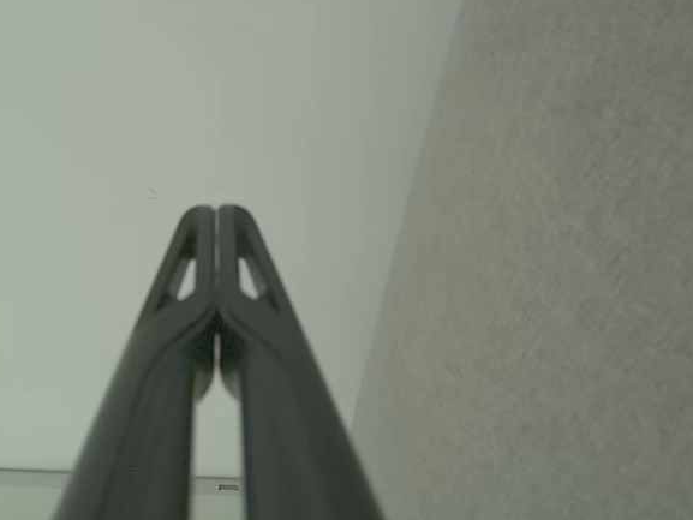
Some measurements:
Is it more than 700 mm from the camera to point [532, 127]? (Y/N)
N
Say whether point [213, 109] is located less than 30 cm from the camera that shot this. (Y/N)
N
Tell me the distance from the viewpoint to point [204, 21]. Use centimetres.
53.4 cm
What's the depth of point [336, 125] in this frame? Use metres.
0.638 m
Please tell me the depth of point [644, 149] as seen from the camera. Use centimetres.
21.2 cm
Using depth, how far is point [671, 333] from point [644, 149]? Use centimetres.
5.9 cm
